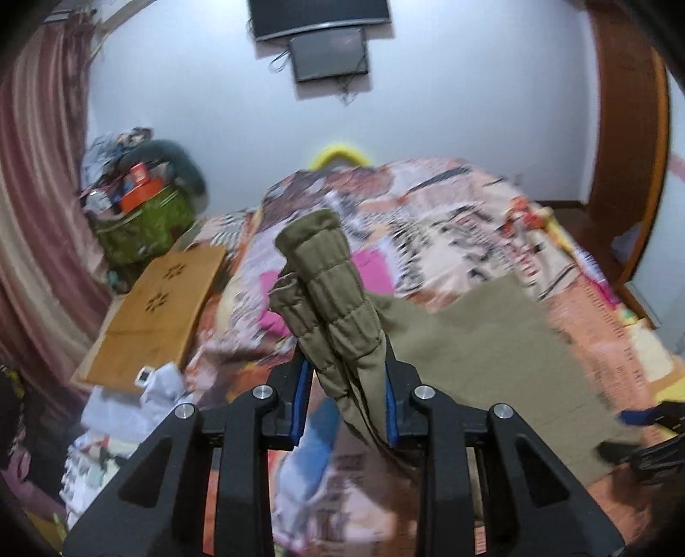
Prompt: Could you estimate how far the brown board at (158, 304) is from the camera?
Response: 0.561 m

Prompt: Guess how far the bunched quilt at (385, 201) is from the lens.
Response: 0.696 m

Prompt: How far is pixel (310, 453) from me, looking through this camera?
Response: 0.224 m

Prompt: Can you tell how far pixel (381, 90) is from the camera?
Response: 1.193 m

